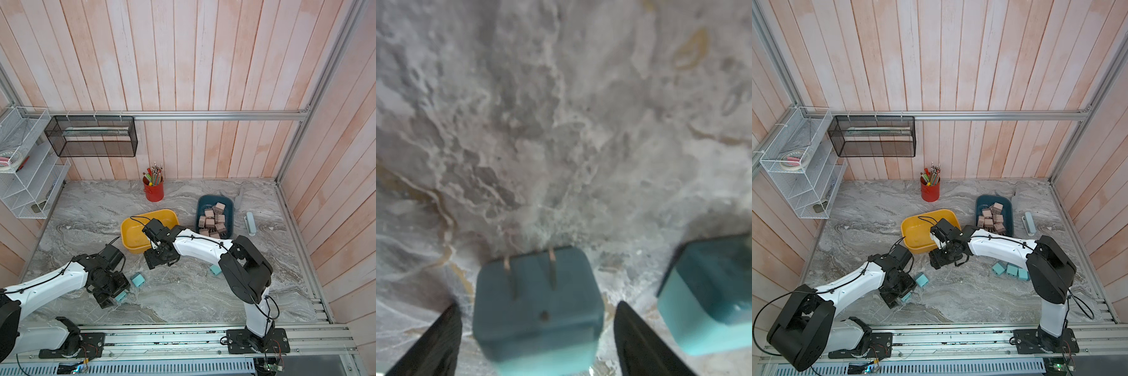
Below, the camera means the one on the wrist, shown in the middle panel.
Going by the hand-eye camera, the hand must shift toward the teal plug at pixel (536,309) up.
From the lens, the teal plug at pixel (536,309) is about 0.07m away.
